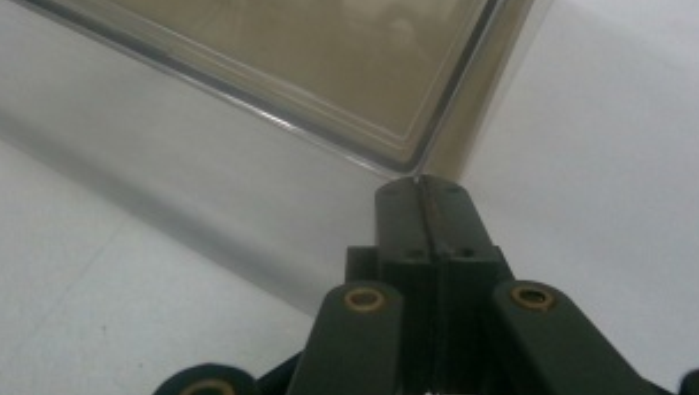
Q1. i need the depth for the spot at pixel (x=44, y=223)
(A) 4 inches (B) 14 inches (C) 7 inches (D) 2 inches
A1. C

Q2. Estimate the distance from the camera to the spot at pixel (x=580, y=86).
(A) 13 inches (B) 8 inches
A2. B

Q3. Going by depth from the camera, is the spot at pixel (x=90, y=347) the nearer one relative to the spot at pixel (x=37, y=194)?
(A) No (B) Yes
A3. B

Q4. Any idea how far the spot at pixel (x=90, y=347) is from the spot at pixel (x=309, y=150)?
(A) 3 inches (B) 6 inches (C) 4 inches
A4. C

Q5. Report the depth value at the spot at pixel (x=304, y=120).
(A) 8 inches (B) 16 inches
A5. A

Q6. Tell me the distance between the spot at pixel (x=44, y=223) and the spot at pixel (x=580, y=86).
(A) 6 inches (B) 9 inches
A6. B

